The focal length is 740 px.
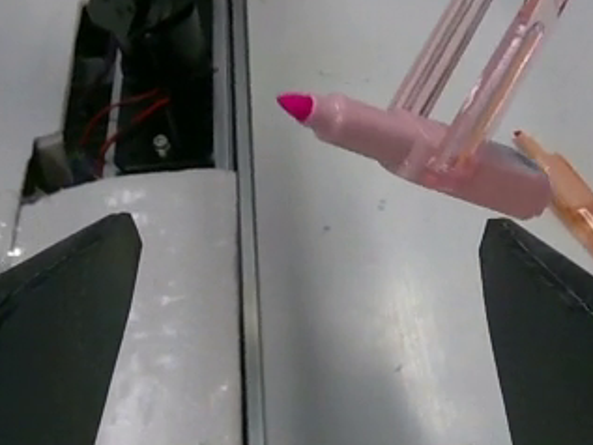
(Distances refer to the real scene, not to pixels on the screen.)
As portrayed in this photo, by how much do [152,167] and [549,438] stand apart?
1.433 ft

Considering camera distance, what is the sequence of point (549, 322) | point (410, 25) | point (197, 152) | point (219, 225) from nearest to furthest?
point (549, 322) < point (219, 225) < point (197, 152) < point (410, 25)

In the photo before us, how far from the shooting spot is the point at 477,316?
17.25 inches

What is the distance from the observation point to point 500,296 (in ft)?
0.44

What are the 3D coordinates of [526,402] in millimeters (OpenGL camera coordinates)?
(37, -28, -118)

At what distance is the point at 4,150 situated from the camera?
0.55 metres

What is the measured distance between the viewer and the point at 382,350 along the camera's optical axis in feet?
1.42

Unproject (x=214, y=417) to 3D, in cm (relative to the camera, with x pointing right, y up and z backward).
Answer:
(-4.4, -10.5, -41.6)

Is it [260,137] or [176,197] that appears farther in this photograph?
[260,137]

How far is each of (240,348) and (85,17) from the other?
1.123ft

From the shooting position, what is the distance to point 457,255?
1.518ft

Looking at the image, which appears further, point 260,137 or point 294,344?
point 260,137

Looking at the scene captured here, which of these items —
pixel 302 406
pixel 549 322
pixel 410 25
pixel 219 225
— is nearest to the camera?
pixel 549 322

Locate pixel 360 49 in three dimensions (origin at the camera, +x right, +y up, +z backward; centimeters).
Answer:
(5.1, 13.9, -57.7)

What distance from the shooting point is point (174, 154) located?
517 millimetres

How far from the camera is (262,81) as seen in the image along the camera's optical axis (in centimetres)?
56.4

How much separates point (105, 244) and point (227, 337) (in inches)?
12.41

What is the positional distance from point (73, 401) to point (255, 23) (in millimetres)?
520

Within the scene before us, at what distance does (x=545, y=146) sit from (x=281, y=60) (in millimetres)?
213

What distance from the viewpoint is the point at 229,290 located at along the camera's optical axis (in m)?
0.46

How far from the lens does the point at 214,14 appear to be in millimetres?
606

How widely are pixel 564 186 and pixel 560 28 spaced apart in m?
0.17

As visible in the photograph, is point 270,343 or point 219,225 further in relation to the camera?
point 219,225
